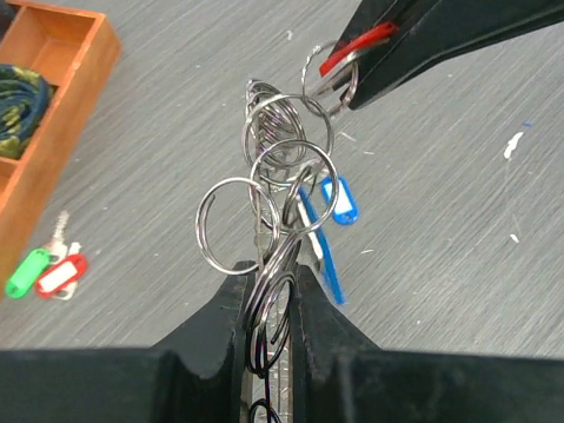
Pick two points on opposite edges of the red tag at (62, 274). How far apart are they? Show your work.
Physical span ≈ 4.9 cm
Endpoints: (36, 292), (85, 259)
Span in the image = √((85 − 36)² + (292 − 259)²) = 59 px
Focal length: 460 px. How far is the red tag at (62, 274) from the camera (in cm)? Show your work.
Depth = focal length × physical span ÷ span in the image = 460 × 4.9 ÷ 59 = 38.2 cm
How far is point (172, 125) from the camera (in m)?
0.459
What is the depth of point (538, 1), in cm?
7.9
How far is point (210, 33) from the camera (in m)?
0.498
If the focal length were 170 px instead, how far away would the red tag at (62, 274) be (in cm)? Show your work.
Depth = focal length × physical span ÷ span in the image = 170 × 4.9 ÷ 59 = 14.1 cm
